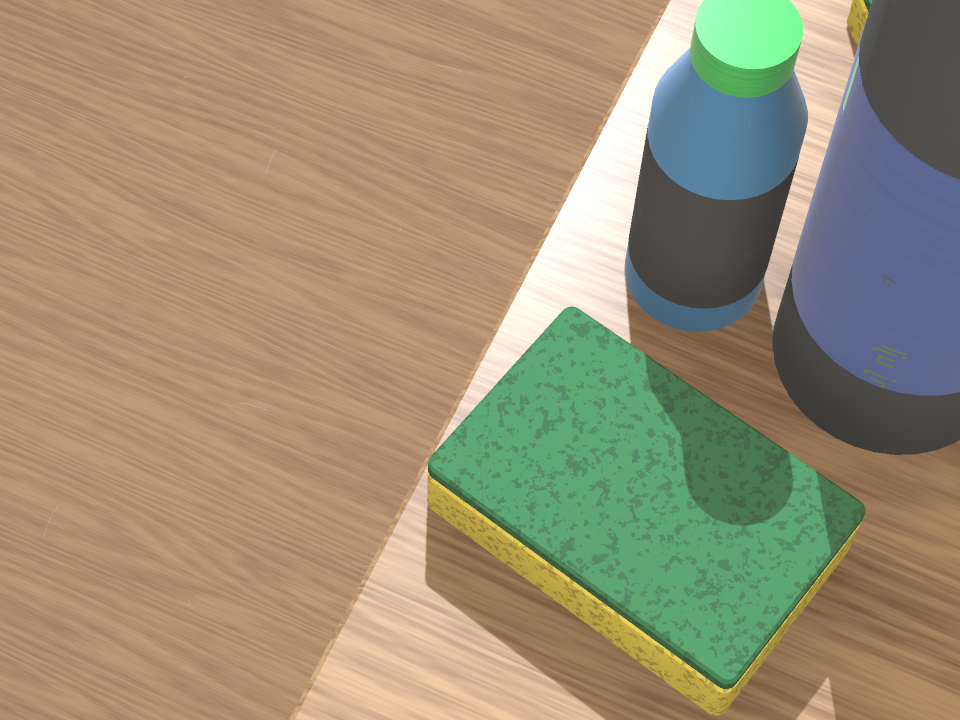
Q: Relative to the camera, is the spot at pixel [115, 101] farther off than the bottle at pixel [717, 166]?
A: Yes
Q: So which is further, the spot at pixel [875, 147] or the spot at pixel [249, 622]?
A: The spot at pixel [249, 622]
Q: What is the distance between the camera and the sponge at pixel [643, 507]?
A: 61.7 cm
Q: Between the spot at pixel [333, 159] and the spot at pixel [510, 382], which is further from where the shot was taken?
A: The spot at pixel [333, 159]
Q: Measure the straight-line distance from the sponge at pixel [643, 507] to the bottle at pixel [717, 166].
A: 10.3 cm
